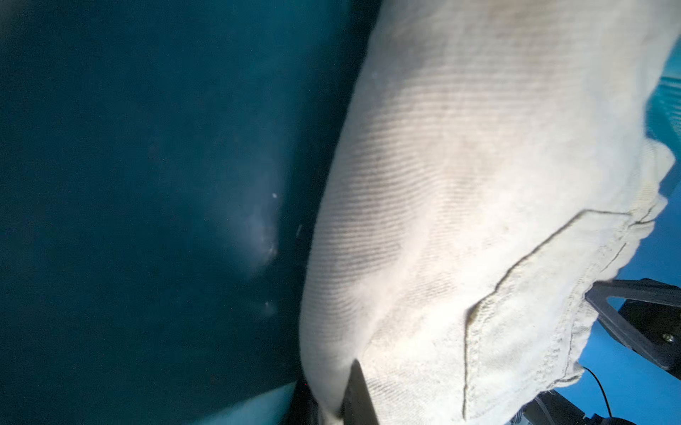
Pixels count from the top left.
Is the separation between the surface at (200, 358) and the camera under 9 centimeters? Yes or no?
Yes

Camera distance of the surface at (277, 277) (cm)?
Roughly 7.0 centimeters

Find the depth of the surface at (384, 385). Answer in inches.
Roughly 4.3 inches

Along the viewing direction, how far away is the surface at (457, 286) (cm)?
Roughly 10.1 centimeters

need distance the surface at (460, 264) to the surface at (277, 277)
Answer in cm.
Roughly 6.9 centimeters

